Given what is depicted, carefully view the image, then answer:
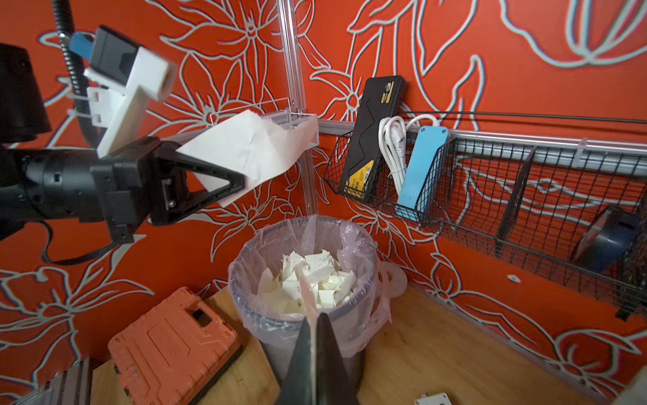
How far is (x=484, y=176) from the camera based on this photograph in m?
0.428

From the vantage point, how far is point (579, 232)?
35.4 cm

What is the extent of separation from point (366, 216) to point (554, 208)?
0.419m

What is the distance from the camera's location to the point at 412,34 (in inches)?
17.03

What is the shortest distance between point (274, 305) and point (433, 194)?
0.329 m

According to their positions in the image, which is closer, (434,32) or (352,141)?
(434,32)

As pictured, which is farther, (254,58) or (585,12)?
(254,58)

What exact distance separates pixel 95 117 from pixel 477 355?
0.687 m

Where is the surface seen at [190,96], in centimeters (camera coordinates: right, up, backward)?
(-31.4, 23.5, -56.5)

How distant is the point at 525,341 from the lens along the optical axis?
1.557 feet

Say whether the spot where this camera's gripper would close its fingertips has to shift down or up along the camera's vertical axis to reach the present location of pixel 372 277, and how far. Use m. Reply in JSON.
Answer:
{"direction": "down", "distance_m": 0.054}

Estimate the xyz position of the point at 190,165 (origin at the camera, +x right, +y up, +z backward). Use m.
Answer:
(-0.117, 0.027, -0.210)

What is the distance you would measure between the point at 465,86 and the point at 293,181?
0.582m

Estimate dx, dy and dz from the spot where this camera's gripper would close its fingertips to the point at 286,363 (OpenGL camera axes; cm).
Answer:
(-4.6, -18.2, -24.4)

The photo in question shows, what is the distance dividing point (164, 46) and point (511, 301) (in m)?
0.911

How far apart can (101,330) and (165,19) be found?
27.97 inches

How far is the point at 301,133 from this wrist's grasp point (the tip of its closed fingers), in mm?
176

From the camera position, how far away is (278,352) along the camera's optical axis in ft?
1.083

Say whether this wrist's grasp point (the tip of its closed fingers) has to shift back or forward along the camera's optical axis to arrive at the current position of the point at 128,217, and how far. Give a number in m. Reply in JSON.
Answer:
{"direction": "forward", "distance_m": 0.081}

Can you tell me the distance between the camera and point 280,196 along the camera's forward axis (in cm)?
82.8

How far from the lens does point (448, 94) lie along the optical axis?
42.3cm

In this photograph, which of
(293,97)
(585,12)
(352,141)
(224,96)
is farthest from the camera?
(293,97)

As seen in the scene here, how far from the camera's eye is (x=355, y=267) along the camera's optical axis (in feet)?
1.275

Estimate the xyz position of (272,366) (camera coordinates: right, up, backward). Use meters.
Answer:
(-0.073, -0.260, -0.376)

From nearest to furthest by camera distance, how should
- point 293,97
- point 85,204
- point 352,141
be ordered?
point 85,204
point 352,141
point 293,97

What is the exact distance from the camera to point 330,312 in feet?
0.914
